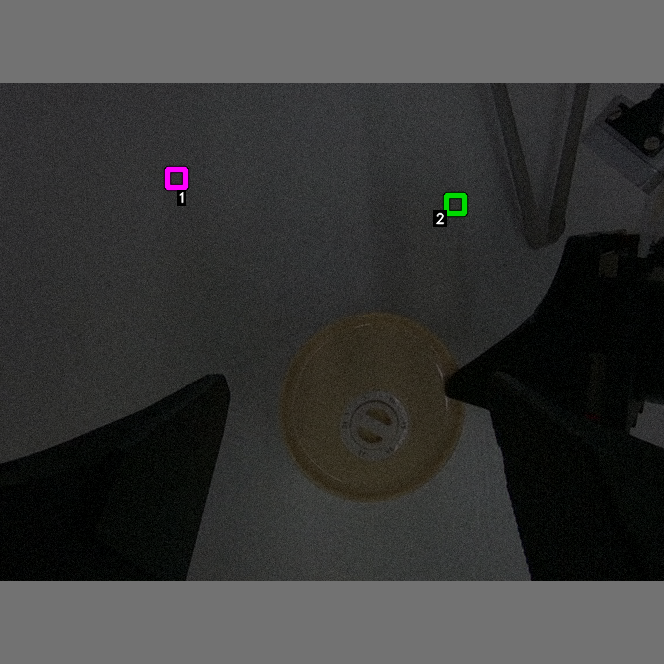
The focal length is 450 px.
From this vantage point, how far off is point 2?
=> 359 mm
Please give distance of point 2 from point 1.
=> 219 mm
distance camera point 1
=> 349 mm
